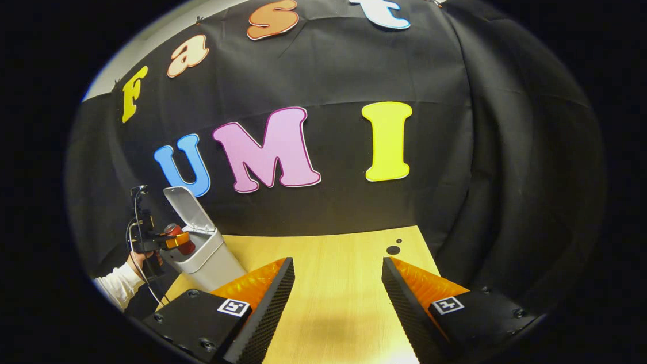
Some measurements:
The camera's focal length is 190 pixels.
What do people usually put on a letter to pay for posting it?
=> A postage stamp
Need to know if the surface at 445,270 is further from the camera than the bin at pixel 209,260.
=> Yes
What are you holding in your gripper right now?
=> Nothing
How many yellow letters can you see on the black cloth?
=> There are two yellow letters.
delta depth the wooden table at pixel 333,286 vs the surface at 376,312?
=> Approximately 132 millimetres
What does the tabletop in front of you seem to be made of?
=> It seems to be made of light-coloured wood.
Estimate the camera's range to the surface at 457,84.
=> Approximately 417 millimetres
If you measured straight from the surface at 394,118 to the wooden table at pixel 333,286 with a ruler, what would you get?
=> Approximately 641 millimetres
